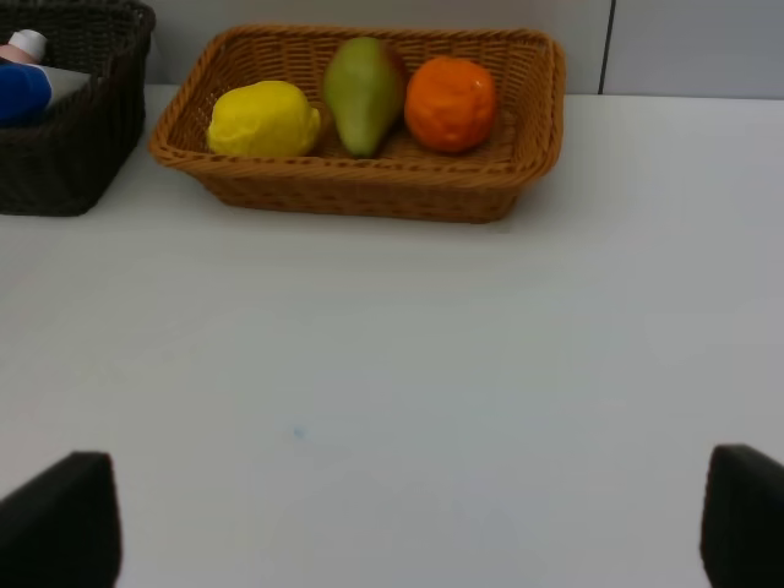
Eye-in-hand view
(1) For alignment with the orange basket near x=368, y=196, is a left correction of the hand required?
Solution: Yep.
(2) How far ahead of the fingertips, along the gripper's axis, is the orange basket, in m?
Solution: Approx. 0.437 meters.
